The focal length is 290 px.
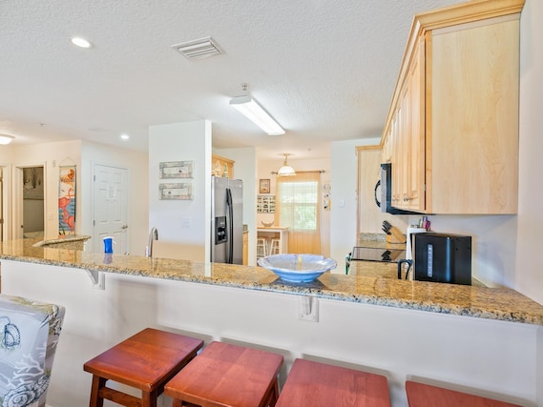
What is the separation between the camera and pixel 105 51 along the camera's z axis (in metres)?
1.87

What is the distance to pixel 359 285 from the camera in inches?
44.7

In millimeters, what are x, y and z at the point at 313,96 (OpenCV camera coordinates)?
(391, -1009, 2730)

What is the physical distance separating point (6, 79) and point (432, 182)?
317 centimetres

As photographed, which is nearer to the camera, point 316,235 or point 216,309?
point 216,309

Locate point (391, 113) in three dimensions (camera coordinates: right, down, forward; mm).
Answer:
(1008, -756, 2469)

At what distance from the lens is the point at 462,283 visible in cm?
126

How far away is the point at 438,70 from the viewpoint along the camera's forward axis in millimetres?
1213

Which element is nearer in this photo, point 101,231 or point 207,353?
point 207,353

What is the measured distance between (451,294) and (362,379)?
442 mm

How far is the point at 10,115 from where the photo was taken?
3225 mm

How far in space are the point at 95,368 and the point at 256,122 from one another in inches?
105

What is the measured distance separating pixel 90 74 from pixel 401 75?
2.27 m

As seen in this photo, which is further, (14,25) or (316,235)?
(316,235)

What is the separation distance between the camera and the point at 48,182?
15.7 feet

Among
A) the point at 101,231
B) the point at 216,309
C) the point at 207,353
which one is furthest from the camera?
the point at 101,231

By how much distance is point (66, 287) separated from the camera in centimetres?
173

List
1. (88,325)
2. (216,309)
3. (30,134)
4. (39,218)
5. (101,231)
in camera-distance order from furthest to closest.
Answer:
(39,218)
(101,231)
(30,134)
(88,325)
(216,309)

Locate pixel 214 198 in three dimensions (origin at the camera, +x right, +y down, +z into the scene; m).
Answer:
(-0.73, -0.06, 3.62)

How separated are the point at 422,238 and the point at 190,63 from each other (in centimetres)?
188

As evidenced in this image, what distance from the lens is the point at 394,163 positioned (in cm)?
235

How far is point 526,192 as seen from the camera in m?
1.03

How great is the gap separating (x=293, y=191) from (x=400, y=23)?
5.26 meters
